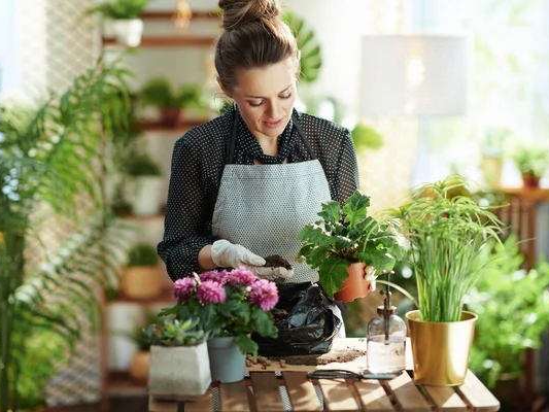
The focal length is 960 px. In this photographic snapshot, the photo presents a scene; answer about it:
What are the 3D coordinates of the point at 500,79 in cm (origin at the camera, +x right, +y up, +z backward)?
(120, 67, -515)

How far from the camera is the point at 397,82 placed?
13.9 feet

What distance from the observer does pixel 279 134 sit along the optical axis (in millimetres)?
2403

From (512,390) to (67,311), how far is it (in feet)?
7.12

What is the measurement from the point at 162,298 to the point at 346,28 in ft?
5.79

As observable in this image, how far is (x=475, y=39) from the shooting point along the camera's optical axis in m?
5.11

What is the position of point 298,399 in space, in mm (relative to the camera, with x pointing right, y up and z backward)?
(46, -373, -1864)

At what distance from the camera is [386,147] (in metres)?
5.04

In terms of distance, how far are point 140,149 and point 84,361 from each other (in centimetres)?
118

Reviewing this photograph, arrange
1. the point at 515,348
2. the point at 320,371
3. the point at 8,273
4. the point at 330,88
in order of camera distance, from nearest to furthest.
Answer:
the point at 320,371
the point at 8,273
the point at 515,348
the point at 330,88

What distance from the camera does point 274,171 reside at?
2414mm

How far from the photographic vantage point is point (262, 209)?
240cm

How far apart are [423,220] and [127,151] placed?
338cm

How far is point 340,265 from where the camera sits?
2.05m

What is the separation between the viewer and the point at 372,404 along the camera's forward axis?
184 cm

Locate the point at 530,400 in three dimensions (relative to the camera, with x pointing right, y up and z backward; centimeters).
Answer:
(126, -95, -474)

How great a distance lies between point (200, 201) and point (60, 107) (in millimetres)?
1378

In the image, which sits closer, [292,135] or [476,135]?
[292,135]

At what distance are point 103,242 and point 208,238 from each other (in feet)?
7.52

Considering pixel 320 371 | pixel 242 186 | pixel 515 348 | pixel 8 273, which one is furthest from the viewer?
pixel 515 348

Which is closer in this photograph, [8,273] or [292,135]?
[292,135]

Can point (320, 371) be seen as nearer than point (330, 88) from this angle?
Yes

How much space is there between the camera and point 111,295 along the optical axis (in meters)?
5.04
